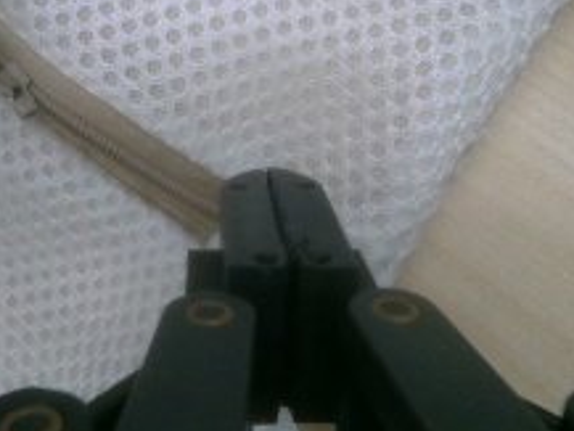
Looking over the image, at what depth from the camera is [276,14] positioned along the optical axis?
111 mm

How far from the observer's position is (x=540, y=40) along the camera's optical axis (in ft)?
0.360

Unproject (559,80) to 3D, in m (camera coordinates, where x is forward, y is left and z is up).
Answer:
(0.112, -0.050, 0.025)

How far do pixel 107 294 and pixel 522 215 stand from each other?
81mm

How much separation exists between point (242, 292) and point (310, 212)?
0.053ft

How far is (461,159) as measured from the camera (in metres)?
0.110

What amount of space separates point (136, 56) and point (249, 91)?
0.080ft

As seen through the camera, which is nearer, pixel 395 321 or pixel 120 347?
pixel 395 321

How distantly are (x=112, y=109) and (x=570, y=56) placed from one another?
88 mm

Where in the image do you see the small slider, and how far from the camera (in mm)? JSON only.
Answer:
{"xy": [22, 101], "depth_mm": 111}

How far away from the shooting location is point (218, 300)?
0.068 metres

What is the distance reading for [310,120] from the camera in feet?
0.364

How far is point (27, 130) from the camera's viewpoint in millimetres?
112

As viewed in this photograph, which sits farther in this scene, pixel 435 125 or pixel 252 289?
pixel 435 125

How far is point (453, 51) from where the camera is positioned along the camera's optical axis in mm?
108

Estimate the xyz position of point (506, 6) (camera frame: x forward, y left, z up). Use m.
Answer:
(0.108, -0.040, 0.038)

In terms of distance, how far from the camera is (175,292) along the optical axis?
11.0cm
